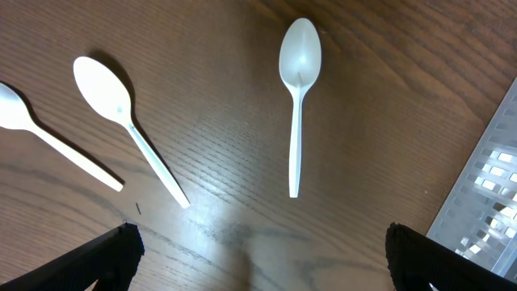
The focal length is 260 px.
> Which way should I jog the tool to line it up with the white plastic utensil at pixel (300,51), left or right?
Right
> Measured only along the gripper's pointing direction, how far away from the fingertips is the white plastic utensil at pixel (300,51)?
About 17.6 centimeters
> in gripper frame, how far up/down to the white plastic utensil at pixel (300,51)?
Up by 4.5 centimeters
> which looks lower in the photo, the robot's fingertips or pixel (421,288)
Pixel (421,288)
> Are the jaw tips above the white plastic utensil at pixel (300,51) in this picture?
No
